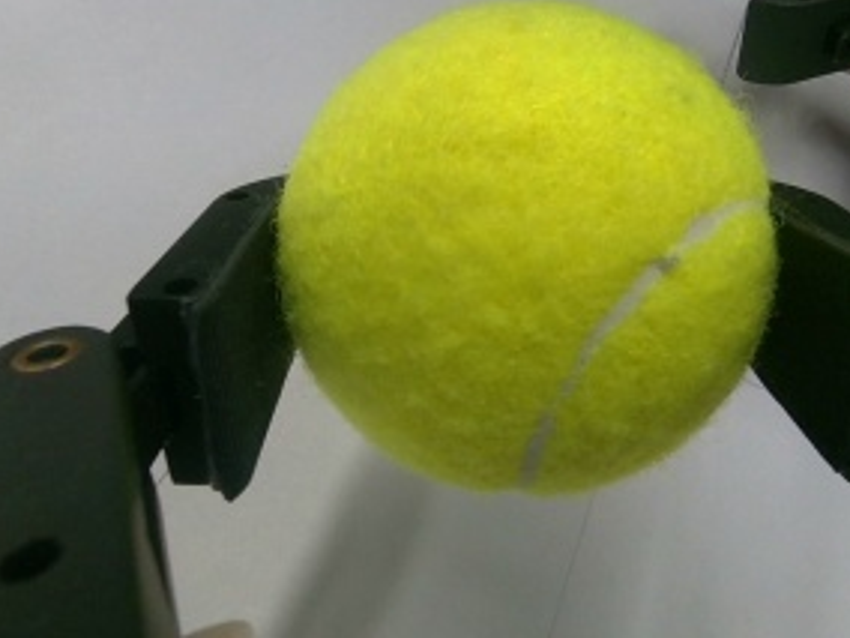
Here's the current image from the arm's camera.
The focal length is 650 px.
Q1. Tell me how wide the yellow-green tennis ball near x=528, y=262 is.
A1. 5.3 cm

Q2. Range to the yellow-green tennis ball near x=528, y=262?
A2. 5.8 cm

